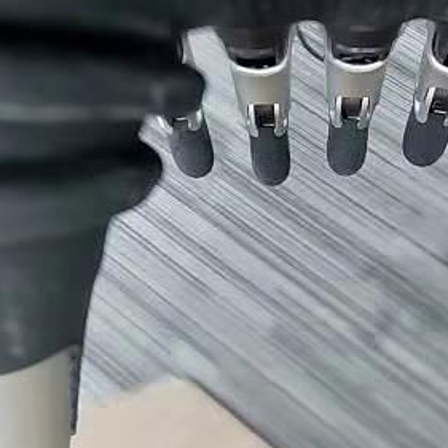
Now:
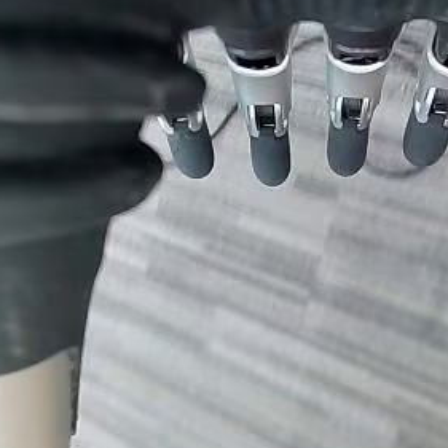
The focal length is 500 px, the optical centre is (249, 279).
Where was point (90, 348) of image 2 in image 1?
out of view
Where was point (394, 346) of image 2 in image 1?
[294, 246]
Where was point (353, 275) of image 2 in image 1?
hidden
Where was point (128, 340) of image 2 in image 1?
hidden
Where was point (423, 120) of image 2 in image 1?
on the gripper
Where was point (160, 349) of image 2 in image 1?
hidden
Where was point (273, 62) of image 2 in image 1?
on the gripper
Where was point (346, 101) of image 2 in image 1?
on the gripper
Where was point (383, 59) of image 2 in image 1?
on the gripper
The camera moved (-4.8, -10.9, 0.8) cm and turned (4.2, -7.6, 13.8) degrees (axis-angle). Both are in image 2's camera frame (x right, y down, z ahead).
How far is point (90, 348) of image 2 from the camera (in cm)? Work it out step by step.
Same point in image 1: out of view, so can't triangulate
Estimated depth ≈ 90.1 cm
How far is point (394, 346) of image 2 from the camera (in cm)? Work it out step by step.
Same point in image 1: (294, 246)
Lens distortion: small
Corrected for the turn = (294, 246) rotated by (-4.2, 7.6, -13.8) degrees = (356, 264)
Shift in y = 264 - 346 = -82 px
Pixels from centre = 264 - 279 = -15 px
Depth = (focal length * move down - pixels from centre * move ahead) / shift = (500 * (-10.9) - (-15) * 0.8) / (-82) = (-5450 - (-12)) / (-82) = -5438 / (-82) = 66.3 cm
